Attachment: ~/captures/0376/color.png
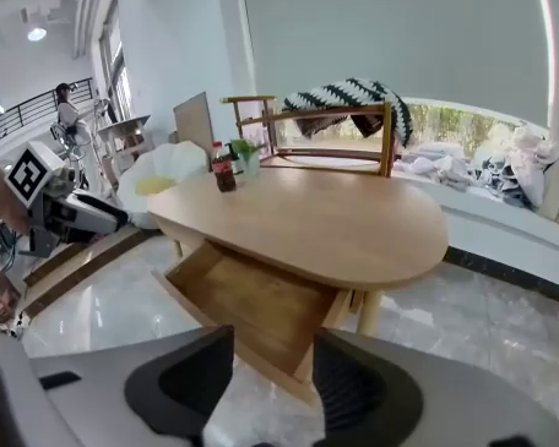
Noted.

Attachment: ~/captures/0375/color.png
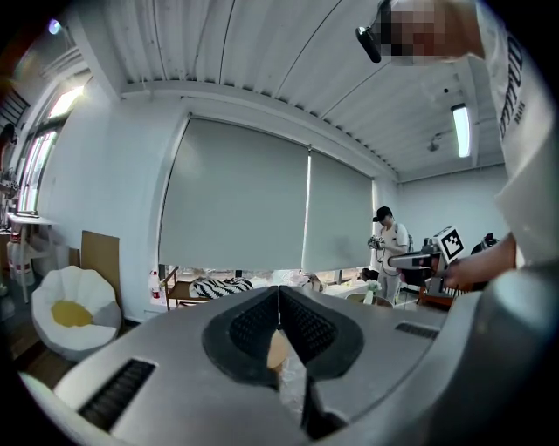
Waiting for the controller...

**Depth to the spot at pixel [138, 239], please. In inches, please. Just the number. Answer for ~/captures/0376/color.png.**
51.4

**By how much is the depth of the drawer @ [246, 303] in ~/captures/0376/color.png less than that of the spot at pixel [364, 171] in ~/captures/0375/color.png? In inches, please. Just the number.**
78.3

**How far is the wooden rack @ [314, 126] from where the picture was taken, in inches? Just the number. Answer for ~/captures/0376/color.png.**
36.7

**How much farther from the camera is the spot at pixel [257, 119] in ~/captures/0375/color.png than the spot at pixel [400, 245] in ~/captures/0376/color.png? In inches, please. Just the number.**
44.9

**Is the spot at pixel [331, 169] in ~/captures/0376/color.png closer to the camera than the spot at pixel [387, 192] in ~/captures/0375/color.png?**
yes

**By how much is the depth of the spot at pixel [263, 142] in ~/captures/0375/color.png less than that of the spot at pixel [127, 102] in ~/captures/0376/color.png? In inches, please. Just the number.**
58.1

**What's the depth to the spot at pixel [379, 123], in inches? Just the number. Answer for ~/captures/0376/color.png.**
29.6

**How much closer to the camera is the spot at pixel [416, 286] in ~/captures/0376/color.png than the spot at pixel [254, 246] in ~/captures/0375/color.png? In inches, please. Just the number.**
31.3

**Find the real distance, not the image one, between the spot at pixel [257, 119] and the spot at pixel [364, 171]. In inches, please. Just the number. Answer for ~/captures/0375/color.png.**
88.2

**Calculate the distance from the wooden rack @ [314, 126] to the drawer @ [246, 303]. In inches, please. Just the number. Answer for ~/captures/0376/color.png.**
36.5

